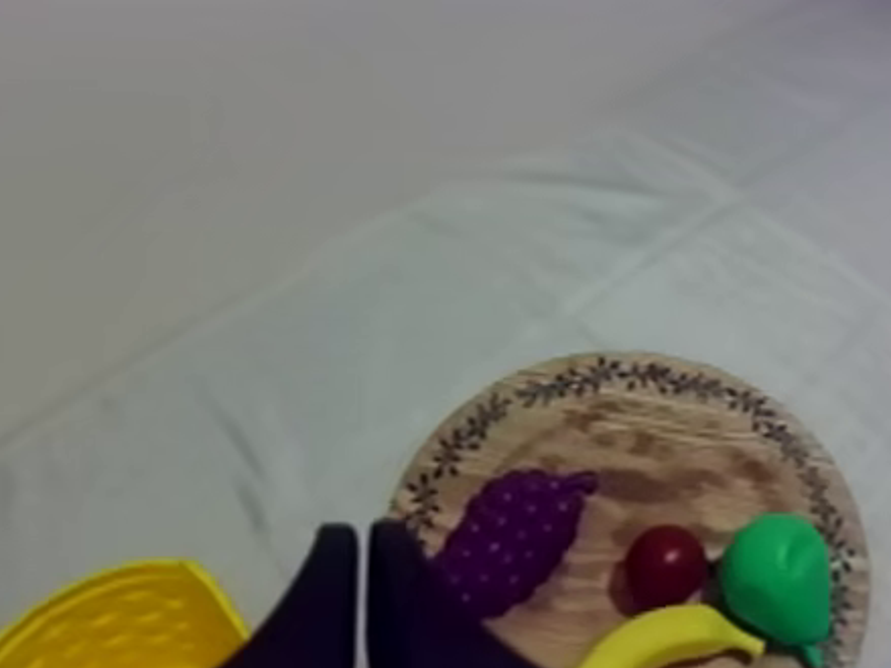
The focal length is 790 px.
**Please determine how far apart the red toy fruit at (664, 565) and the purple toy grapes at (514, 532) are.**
As the crow flies, the red toy fruit at (664, 565) to the purple toy grapes at (514, 532) is 93 millimeters.

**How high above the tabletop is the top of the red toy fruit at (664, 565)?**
The top of the red toy fruit at (664, 565) is 48 millimeters above the tabletop.

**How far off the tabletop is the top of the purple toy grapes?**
Measured up from the tabletop, the highest point of the purple toy grapes is at 55 millimeters.

